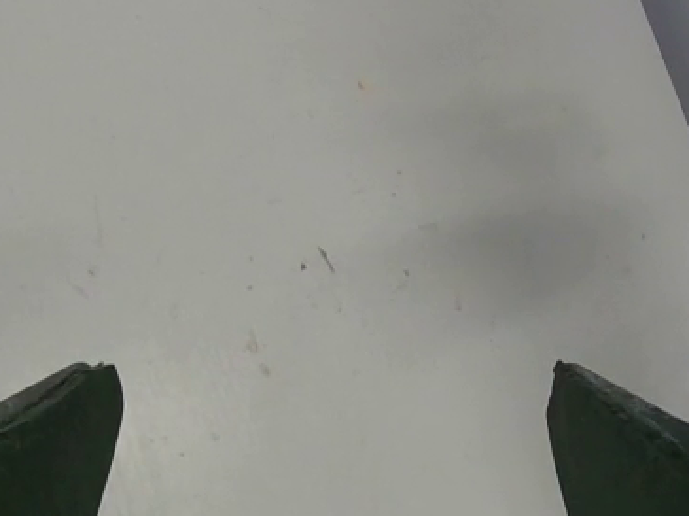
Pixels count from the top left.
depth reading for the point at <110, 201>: 33 cm
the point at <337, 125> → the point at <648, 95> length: 39 cm
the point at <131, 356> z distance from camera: 31 cm
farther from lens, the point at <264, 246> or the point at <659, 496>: the point at <264, 246>
